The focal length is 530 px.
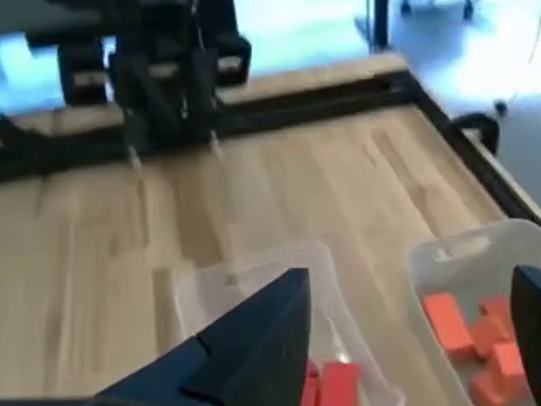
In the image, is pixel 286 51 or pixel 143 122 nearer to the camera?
pixel 143 122

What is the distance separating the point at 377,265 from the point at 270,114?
33.0 cm

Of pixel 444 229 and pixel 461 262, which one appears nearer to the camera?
pixel 461 262

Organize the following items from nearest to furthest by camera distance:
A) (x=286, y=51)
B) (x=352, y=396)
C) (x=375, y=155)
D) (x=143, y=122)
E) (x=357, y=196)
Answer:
(x=352, y=396)
(x=357, y=196)
(x=375, y=155)
(x=143, y=122)
(x=286, y=51)

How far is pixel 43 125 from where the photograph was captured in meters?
0.848

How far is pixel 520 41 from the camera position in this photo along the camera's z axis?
286.4 cm

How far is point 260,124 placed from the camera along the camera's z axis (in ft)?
2.612

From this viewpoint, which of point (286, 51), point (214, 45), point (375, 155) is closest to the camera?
point (214, 45)

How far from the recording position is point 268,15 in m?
3.384

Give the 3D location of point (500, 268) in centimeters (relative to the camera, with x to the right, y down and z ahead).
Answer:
(23.6, 6.8, 51.7)

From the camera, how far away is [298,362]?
93mm

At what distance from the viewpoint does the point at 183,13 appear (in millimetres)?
549

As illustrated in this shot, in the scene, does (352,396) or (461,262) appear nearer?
(352,396)

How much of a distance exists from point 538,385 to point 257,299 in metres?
0.051

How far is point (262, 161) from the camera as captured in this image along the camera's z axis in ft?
2.417

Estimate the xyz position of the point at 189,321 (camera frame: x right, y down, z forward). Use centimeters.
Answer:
(-7.6, 11.6, 54.5)

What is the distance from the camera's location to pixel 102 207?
700mm

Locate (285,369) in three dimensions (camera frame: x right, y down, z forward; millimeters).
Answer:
(3, 26, 85)

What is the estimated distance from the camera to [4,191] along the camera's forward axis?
74.9cm

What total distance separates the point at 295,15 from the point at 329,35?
38.4cm

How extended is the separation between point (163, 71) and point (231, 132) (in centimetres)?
23.7

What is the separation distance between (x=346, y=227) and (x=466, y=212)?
0.147 meters

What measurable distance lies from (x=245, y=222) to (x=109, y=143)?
252mm
